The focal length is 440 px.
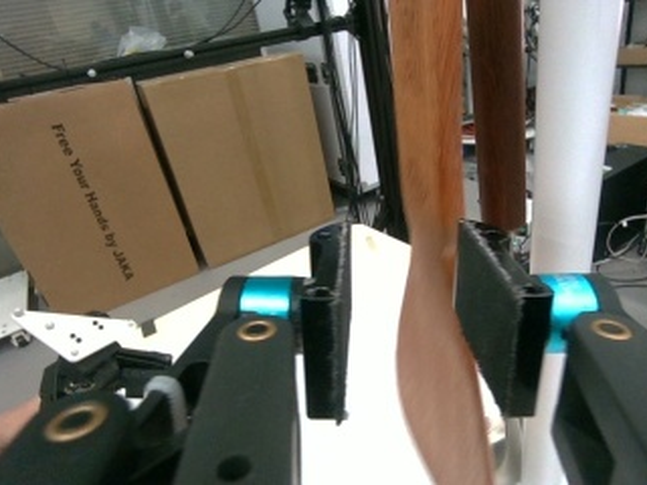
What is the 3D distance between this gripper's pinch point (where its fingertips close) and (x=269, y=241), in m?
2.287

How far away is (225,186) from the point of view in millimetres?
2168

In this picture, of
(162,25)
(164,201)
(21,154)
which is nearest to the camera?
(21,154)

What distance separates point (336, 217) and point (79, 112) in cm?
132.7

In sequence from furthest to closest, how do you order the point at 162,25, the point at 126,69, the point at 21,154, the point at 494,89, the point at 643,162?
the point at 162,25, the point at 21,154, the point at 643,162, the point at 126,69, the point at 494,89

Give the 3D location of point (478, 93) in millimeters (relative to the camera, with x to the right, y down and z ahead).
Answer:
(53, -51, 147)

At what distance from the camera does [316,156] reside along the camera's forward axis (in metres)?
2.359

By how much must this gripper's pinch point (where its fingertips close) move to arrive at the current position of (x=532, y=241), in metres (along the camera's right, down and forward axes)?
(0.050, -0.007, 0.028)

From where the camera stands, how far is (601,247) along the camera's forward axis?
1.635m

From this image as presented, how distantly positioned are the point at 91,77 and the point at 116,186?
0.857 meters

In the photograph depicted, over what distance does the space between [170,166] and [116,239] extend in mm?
400

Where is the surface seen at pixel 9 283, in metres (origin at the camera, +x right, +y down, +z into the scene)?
(-1.622, 0.215, 2.409)

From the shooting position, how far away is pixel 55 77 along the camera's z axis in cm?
113.7

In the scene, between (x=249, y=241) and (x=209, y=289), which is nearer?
(x=209, y=289)

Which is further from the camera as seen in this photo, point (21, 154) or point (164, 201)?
point (164, 201)

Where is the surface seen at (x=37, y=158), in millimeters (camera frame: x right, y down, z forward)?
(-1100, -325, 1786)

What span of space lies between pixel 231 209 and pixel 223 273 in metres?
0.320

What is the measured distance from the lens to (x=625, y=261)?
164.2cm

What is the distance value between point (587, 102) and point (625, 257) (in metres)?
1.932

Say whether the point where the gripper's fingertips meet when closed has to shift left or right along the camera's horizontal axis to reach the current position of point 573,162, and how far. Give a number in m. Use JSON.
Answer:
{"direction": "right", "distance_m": 0.052}

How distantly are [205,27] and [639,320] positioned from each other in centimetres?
289.1

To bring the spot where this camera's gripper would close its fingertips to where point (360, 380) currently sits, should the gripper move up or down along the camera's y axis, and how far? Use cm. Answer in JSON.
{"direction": "down", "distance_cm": 15.8}

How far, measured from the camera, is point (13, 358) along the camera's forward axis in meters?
1.942

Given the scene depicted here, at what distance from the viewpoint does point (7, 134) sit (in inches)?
67.57

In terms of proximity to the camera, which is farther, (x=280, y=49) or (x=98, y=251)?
(x=280, y=49)

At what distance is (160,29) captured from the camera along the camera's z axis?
9.120ft

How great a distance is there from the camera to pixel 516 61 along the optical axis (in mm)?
137
